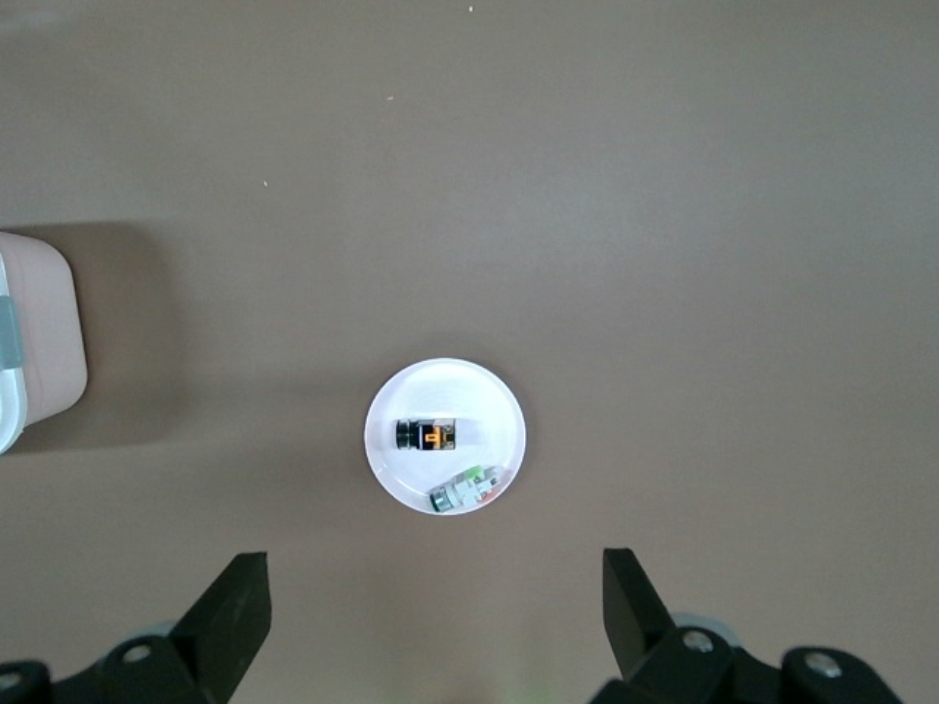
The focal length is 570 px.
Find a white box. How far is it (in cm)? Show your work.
Position in the image: (38, 338)
Endpoints: (44, 242), (44, 418)
Size in pixels = 418 - 242 = 176 px
Actual size: about 18.9 cm
Depth = focal length * actual size / size in pixels = 570 * 18.9 / 176 = 61.2 cm
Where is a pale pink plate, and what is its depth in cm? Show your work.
Position in the image: (393, 412)
Endpoints: (364, 437), (525, 437)
Size in pixels = 525 - 364 = 161 px
Actual size: about 18.6 cm
Depth = focal length * actual size / size in pixels = 570 * 18.6 / 161 = 65.9 cm
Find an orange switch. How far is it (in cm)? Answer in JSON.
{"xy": [427, 433], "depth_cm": 64.3}
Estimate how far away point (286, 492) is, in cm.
67.7
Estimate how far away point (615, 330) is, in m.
0.656
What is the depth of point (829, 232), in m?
0.643
